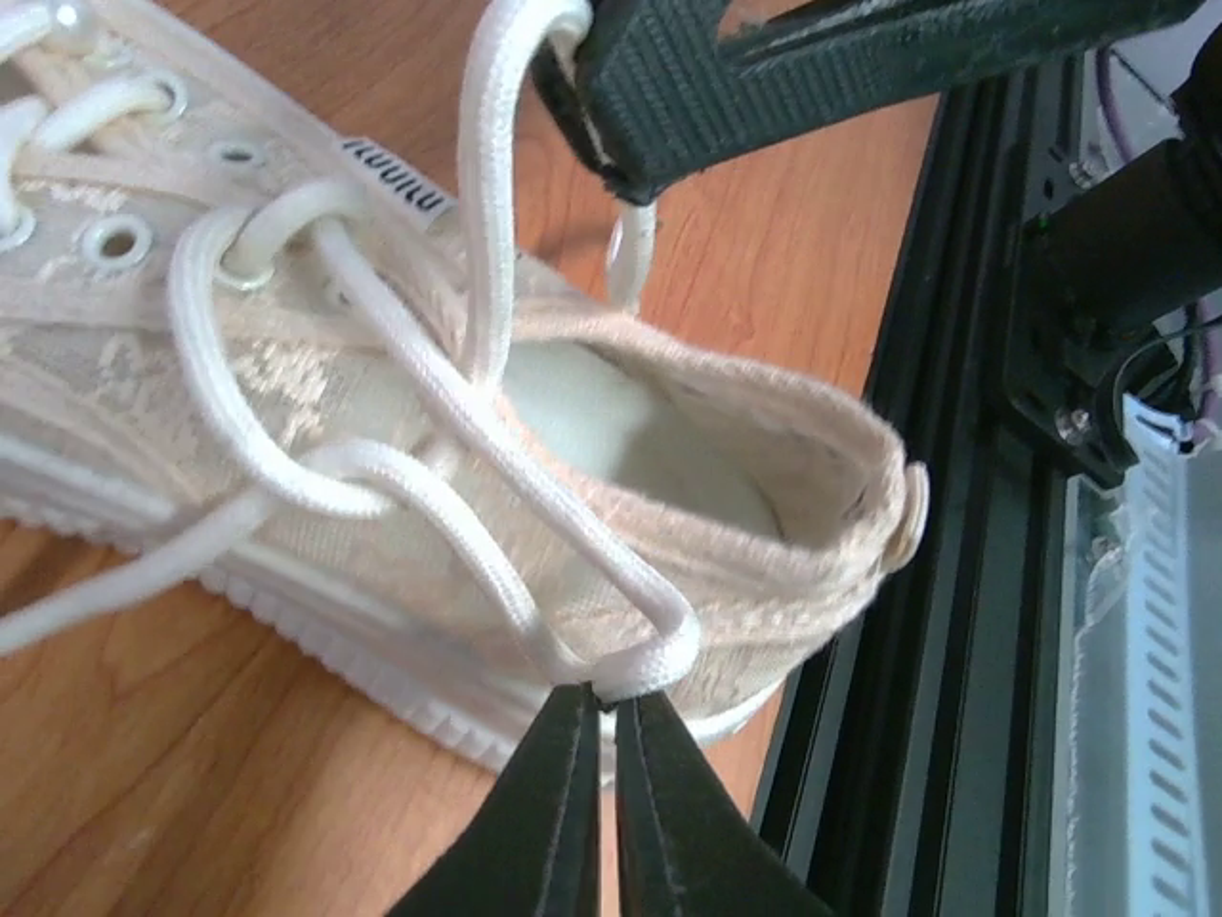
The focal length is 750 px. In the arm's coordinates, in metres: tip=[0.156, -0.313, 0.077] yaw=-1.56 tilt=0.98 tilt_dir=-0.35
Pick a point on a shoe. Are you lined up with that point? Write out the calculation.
Shoe: pixel (294, 383)
Spot straight below the gripper: (609, 731)
Error right in the image ≈ -0.045 m
Error up in the image ≈ 0.041 m
Image right, in the arm's axes = (cos(yaw), sin(yaw)) = (cos(-1.56), sin(-1.56)) = (0.011, -1.000)
Image up, in the arm's axes = (-sin(yaw), cos(yaw)) = (1.000, 0.011)
Move = error right × image right + error up × image up = -0.045 × (0.011, -1.000) + 0.041 × (1.000, 0.011) = (0.041, 0.045) m
New position = tip + move = (0.156, -0.313) + (0.041, 0.045) = (0.197, -0.268) m
Length of the move = √(0.041² + 0.045²) = 0.061 m
Lined up (within 0.02 m)? 0.061 ≥ 0.02, so no
